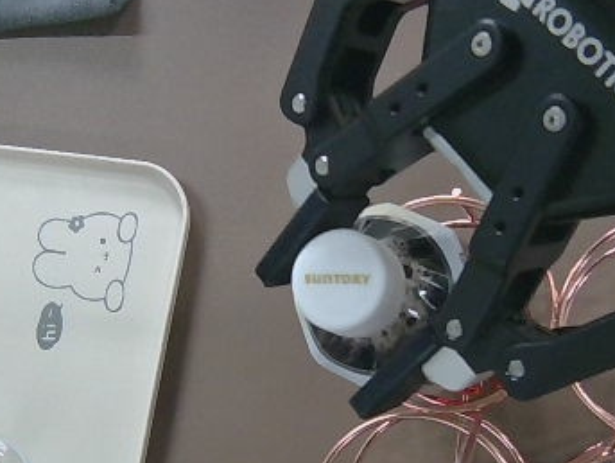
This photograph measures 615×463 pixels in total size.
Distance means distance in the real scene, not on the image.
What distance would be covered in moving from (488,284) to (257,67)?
1.063ft

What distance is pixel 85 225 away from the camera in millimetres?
506

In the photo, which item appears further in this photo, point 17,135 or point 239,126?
point 17,135

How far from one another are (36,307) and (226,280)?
0.392 feet

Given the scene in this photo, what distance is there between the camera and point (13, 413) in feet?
1.613

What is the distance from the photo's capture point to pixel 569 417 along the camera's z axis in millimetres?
423

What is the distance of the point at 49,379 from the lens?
1.611ft

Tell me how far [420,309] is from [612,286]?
0.222 m

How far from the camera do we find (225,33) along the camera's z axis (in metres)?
0.511

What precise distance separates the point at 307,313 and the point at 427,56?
7.9 centimetres

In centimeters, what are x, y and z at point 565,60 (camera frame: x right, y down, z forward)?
(5.8, -3.8, 19.0)

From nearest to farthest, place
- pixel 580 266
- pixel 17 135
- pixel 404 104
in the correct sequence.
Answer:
pixel 404 104
pixel 580 266
pixel 17 135

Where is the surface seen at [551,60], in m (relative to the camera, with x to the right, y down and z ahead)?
(0.055, -0.039, 0.192)

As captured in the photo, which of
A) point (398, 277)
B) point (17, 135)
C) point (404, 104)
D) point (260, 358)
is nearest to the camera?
point (404, 104)

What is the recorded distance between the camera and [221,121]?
1.642ft

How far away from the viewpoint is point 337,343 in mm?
250

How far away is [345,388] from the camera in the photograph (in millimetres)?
452

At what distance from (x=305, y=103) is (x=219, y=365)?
264 mm

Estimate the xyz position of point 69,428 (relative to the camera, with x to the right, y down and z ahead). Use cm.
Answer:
(-13.9, 11.5, 48.2)

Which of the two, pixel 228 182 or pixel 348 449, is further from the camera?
pixel 228 182

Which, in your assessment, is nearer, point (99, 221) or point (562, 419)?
point (562, 419)

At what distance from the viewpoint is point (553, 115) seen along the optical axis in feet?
0.622

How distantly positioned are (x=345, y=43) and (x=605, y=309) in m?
0.262
